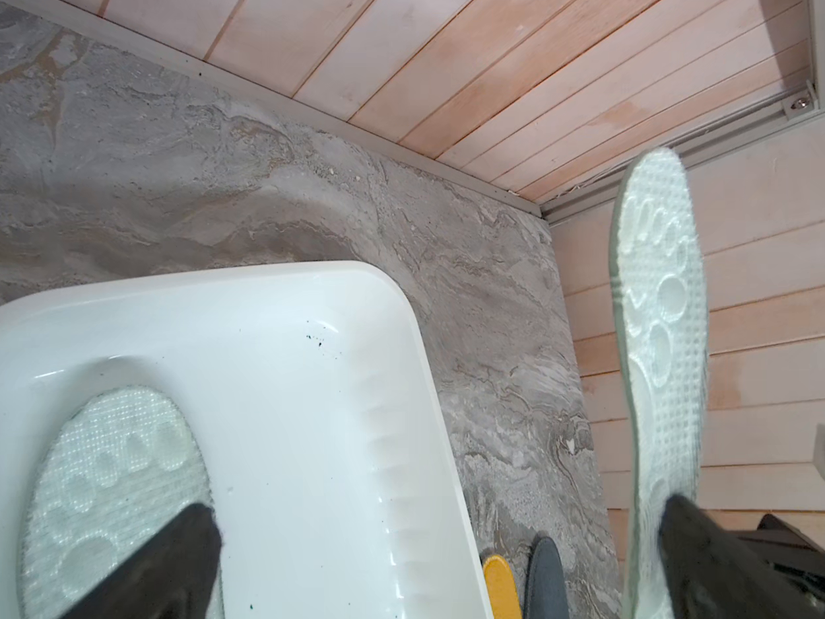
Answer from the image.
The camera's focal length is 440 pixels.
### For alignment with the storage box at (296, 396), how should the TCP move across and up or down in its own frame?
3.9 inches left; 4.9 inches down

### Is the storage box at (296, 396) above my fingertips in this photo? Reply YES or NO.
YES

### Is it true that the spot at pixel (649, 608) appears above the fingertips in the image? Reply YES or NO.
NO

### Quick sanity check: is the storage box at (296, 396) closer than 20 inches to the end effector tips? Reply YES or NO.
YES

